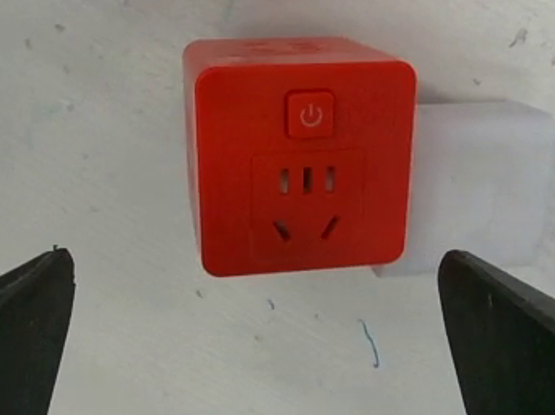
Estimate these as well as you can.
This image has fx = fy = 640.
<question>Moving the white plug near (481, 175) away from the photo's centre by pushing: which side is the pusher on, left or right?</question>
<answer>left</answer>
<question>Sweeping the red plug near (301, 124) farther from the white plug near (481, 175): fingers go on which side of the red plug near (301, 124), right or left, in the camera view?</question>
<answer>right</answer>
